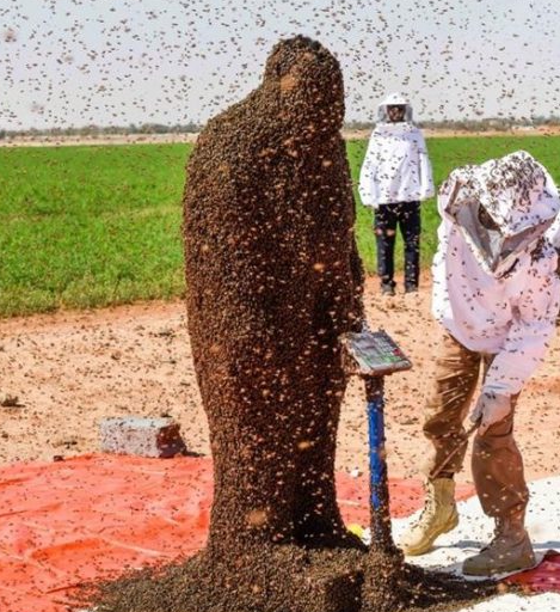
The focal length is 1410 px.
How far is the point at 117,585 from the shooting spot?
6.41 m

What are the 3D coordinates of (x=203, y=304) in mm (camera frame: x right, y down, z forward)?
(-322, -8, 5923)

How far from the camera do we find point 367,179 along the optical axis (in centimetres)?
1421

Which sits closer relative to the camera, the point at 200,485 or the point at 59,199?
the point at 200,485

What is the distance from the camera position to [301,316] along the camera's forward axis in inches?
230

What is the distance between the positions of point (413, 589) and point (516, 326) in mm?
1273

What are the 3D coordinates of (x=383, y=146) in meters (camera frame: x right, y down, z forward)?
(1.06, -1.62, 14.27)

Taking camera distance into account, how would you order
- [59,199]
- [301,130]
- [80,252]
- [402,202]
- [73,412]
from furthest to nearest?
[59,199], [80,252], [402,202], [73,412], [301,130]

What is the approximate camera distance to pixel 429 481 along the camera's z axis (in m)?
6.95

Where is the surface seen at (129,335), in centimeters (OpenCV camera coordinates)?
(-133, 26, 1245)

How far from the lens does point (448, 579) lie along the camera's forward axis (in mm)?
6440

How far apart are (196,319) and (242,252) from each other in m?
0.42

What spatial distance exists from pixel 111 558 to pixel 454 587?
1737 mm

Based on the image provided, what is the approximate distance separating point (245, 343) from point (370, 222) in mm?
19815

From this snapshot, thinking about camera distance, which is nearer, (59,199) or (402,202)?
(402,202)

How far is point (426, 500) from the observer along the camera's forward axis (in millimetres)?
6942

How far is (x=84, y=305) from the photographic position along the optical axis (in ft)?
48.8

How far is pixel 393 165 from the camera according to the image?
1410cm

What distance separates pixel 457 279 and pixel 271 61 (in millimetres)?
1346

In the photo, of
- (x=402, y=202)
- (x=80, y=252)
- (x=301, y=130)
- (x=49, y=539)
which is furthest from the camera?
(x=80, y=252)

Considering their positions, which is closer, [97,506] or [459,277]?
[459,277]

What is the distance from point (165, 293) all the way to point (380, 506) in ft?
32.3

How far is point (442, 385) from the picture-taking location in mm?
6719
